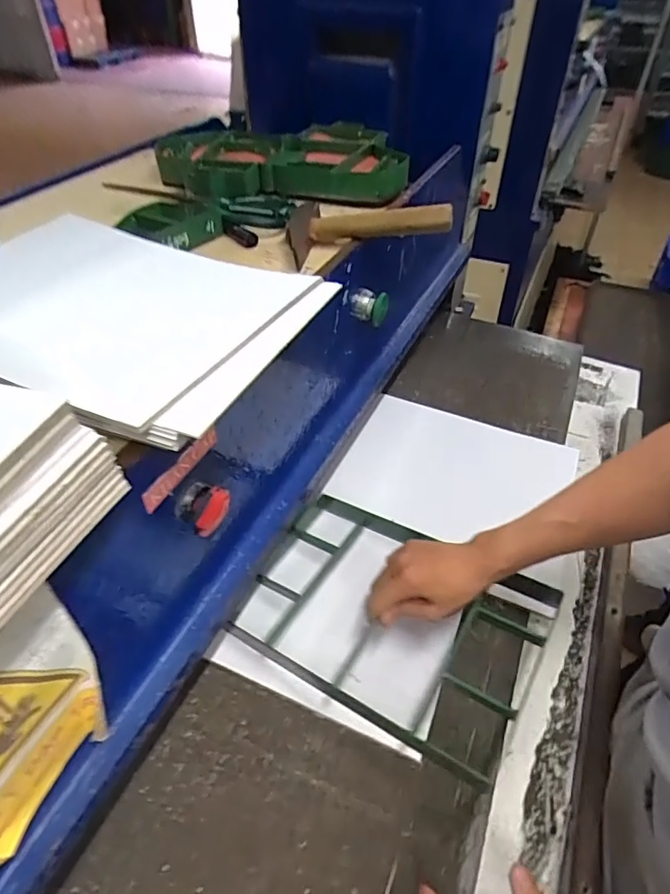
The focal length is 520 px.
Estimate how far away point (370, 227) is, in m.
0.52
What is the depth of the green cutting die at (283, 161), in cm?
66.3
